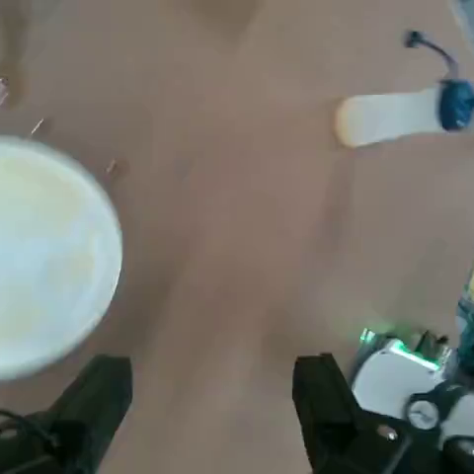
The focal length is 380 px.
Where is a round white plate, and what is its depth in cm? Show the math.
Pixel: (23, 247)
Edges: (21, 139), (21, 374)
Size in the image = 374 - 139 = 235 px
Real size: about 18.8 cm
Depth = focal length * real size / size in the image = 380 * 18.8 / 235 = 30.4 cm
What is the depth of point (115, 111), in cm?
35.0
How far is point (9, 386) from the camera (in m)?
0.325
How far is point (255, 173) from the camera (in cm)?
45.3
